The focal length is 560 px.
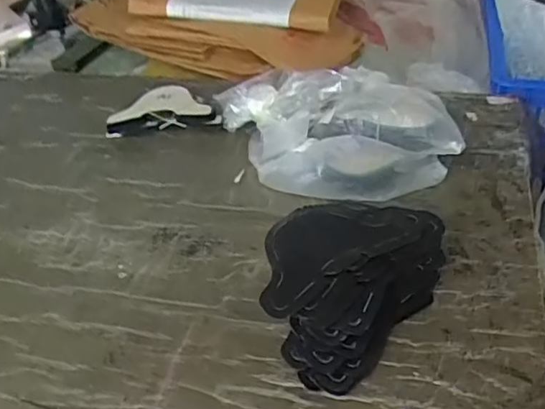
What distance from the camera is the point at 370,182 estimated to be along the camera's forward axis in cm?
60.5

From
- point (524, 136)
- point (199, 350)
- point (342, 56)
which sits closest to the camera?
point (199, 350)

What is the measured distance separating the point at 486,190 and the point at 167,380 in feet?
1.264

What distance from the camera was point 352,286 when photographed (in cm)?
42.7

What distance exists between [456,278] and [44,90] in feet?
2.271

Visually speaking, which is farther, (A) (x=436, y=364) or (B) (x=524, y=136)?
(B) (x=524, y=136)

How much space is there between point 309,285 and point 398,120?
26.4 centimetres

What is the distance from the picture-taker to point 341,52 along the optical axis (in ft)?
3.170

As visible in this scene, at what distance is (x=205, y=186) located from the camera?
668mm

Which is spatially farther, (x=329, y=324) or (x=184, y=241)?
(x=184, y=241)

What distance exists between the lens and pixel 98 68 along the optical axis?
971 mm

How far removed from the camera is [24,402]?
461 mm

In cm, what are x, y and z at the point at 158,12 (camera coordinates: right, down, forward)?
(-18.0, -30.5, 93.1)

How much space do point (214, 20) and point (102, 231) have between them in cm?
44.4

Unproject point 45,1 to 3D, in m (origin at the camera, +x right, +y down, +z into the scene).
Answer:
(-0.355, -0.317, 0.934)

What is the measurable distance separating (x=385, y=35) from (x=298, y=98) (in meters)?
0.434

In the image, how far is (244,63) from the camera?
2.819 feet

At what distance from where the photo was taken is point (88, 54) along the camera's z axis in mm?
952

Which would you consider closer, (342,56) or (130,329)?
(130,329)

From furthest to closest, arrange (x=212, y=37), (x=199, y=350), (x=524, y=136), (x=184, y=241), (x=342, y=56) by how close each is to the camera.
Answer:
1. (x=342, y=56)
2. (x=212, y=37)
3. (x=524, y=136)
4. (x=184, y=241)
5. (x=199, y=350)

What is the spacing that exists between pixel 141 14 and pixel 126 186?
0.387m

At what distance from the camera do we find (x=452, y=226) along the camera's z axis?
56.1cm

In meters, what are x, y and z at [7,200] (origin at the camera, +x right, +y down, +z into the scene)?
(-0.305, -0.004, 0.676)
